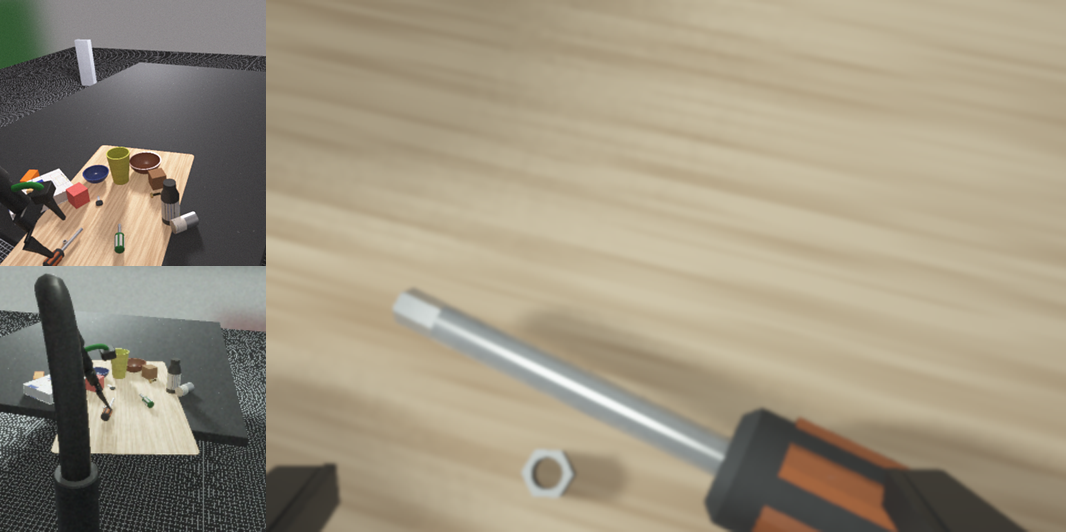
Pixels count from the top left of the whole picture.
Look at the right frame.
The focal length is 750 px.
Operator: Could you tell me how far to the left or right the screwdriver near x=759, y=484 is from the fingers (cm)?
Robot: right 2.6
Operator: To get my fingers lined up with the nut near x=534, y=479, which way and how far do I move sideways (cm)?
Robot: left 1.7
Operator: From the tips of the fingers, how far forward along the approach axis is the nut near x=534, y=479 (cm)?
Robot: 3.5
